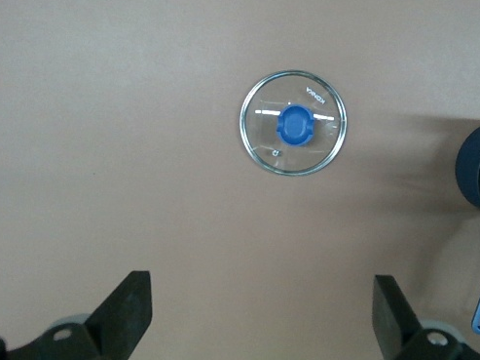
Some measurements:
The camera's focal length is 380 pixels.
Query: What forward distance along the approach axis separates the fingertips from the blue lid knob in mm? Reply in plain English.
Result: The gripper's remaining advance to be level with the blue lid knob is 411 mm.
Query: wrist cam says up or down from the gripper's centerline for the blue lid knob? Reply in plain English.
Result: To line up on the blue lid knob, the camera view shows the gripper should go up.
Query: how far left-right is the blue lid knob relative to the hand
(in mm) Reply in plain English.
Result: The lateral offset of the blue lid knob from the gripper fingertips is 23 mm to the right.
